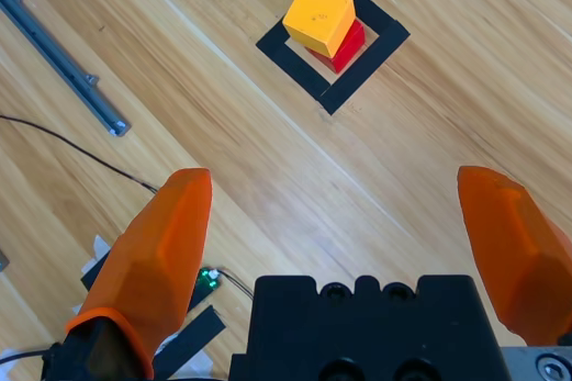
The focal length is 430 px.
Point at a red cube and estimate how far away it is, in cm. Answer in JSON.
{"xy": [354, 42], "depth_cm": 36.7}
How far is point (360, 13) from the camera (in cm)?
39.5
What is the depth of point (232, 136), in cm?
40.4
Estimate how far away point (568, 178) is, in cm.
35.3
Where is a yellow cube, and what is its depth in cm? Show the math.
Location: (320, 18)
Edge pixels: (294, 2), (346, 32)
Span in pixels = √((346 - 294)² + (32 - 2)²) = 60 px
Real span ≈ 4.6 cm
Depth = focal length · real span / span in pixels = 430 · 4.6 / 60 = 33.0 cm
